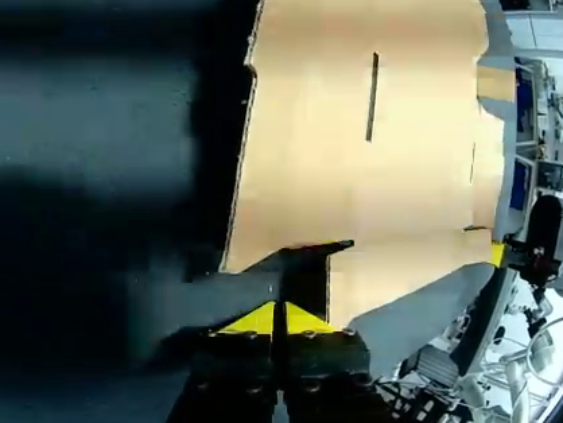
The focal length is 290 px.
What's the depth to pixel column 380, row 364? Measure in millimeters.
I'd estimate 193 mm.
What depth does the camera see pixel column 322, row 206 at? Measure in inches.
Its depth is about 4.3 in.
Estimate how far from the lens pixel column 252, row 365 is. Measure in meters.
That's 0.071 m.
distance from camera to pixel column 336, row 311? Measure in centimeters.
I'd say 12.1 cm.
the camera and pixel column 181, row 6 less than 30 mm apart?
Nope.
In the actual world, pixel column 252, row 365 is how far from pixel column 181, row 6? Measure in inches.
I'd say 4.1 in.
